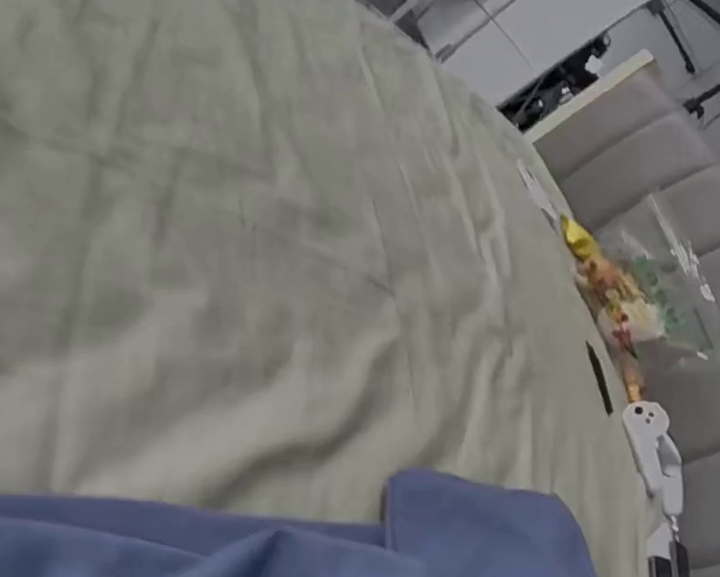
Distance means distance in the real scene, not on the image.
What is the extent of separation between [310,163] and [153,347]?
0.217 meters

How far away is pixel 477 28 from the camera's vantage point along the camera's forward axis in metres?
3.300

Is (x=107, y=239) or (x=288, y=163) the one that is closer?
(x=107, y=239)

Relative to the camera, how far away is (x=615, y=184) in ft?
3.286

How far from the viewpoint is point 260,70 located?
0.414m

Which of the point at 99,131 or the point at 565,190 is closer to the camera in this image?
the point at 99,131

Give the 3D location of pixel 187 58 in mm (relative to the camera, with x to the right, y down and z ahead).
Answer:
(-114, -173, 350)

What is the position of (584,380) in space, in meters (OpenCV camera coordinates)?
(0.270, 0.095, 0.589)

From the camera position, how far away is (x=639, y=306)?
0.715 m

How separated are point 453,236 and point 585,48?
2.535 metres

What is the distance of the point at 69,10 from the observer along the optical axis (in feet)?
0.966

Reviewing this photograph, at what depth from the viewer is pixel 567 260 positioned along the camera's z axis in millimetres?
833

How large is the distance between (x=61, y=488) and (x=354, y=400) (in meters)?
0.157

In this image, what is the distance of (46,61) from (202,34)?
0.166 meters

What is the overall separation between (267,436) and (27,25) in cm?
28.5

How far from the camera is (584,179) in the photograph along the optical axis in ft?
3.496

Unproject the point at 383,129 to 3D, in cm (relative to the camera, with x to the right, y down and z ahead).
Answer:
(2.7, -16.3, 52.7)

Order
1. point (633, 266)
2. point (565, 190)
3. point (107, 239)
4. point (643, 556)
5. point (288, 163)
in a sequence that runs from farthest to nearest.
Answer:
point (565, 190) → point (633, 266) → point (643, 556) → point (288, 163) → point (107, 239)

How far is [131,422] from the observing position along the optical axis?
0.170 meters

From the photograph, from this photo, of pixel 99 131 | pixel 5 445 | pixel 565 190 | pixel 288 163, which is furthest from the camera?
pixel 565 190

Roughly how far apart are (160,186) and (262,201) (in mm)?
68

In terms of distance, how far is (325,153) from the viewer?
40.2 centimetres

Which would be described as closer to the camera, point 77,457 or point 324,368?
point 77,457
